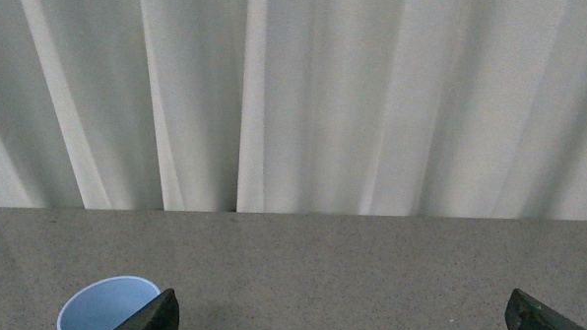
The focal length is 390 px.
I'd like the distance from the camera to the blue cup.
A) 34.2 cm
B) 15.6 cm
A) 34.2 cm
Identify whether the end effector should move up or down in the wrist image to point at the blue cup.
A) down
B) up
A) down
How far to the side of the end effector does the blue cup lie?
A) left 18.2 cm
B) right 18.2 cm
A) left 18.2 cm
